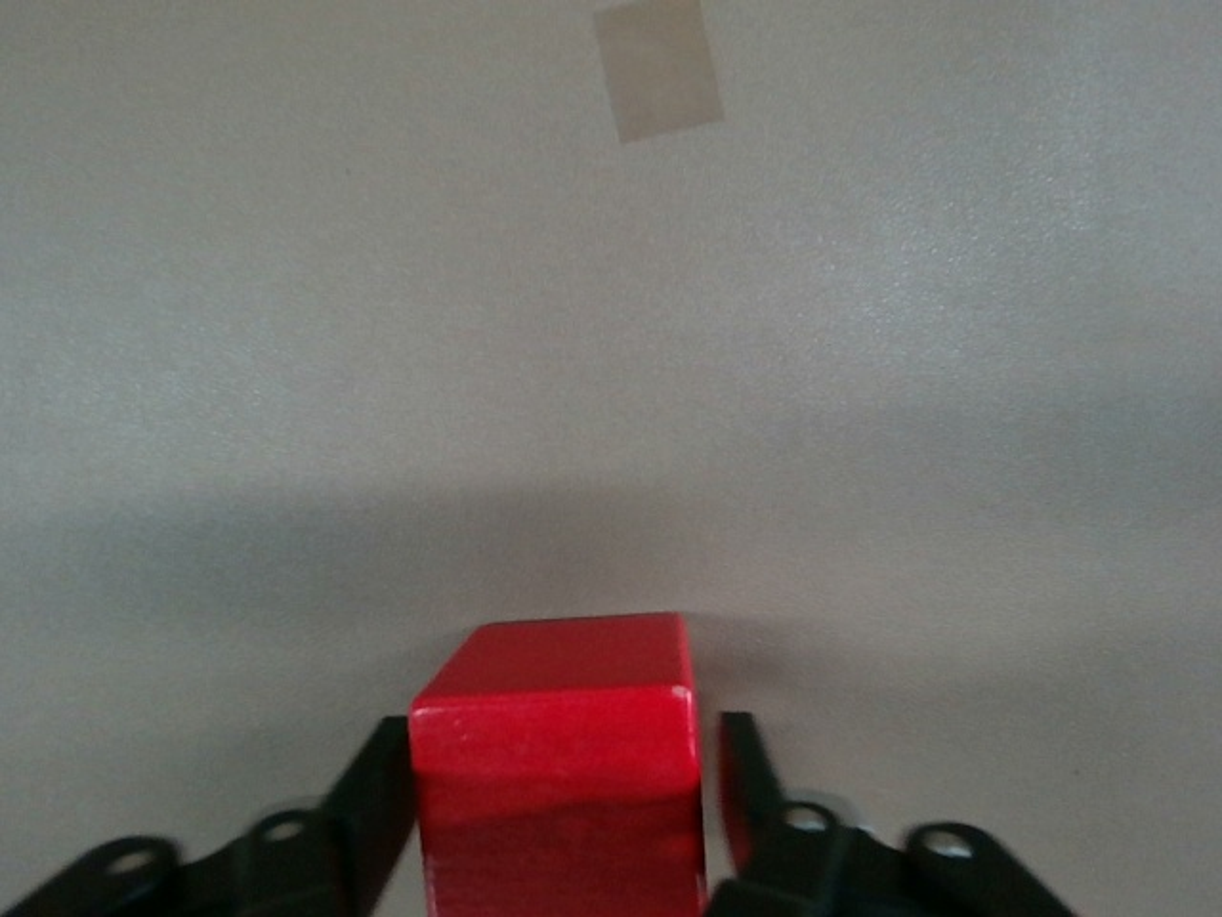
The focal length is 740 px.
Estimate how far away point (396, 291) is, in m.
0.167
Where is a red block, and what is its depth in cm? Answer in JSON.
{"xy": [558, 730], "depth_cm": 12.8}
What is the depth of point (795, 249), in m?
0.164
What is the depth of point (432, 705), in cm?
12.9
